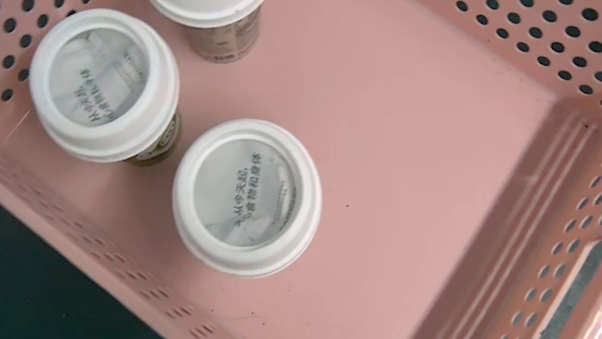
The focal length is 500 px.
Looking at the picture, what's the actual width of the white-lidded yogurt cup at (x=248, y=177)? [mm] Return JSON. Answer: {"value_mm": 67}
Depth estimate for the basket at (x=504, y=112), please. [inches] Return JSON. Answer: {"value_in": 12.2}
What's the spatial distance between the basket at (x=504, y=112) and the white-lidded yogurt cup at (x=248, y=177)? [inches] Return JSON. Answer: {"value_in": 7.0}
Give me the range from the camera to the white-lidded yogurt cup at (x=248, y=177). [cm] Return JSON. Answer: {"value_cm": 23.3}
